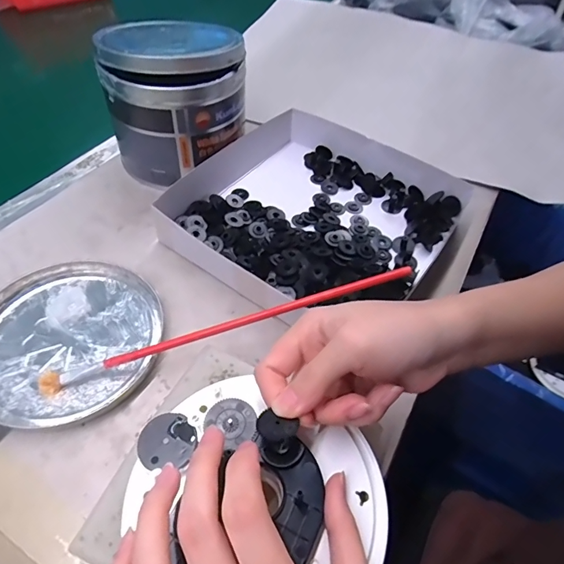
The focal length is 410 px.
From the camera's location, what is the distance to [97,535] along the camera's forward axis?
0.645 ft

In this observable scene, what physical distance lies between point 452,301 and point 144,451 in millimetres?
172

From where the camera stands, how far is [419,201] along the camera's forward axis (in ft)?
1.31

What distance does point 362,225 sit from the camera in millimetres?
381

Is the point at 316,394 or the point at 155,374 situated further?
the point at 155,374

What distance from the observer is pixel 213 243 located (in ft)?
1.13

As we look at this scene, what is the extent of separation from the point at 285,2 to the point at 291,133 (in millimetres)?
378

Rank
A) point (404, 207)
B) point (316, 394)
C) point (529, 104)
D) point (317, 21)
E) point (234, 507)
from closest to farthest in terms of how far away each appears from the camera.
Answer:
point (234, 507), point (316, 394), point (404, 207), point (529, 104), point (317, 21)

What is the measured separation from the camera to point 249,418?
0.692 feet

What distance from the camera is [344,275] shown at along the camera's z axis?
0.34 metres

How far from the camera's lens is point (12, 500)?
0.743ft

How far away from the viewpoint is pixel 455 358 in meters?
0.21

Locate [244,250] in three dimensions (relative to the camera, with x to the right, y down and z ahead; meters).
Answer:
(-0.032, -0.027, 0.348)

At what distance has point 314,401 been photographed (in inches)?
7.52

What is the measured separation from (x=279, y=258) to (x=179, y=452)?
0.18 m

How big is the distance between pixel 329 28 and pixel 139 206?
0.46 meters

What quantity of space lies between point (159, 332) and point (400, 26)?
1.904ft

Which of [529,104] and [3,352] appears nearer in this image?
[3,352]

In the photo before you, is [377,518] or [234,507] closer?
[234,507]

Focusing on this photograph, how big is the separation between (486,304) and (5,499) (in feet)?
0.93

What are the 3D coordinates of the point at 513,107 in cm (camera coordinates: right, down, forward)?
(31.0, -23.4, 54.4)

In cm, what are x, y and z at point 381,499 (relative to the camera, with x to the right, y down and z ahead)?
(5.0, 10.9, 20.3)

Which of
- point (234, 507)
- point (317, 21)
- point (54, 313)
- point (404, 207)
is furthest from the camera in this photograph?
point (317, 21)
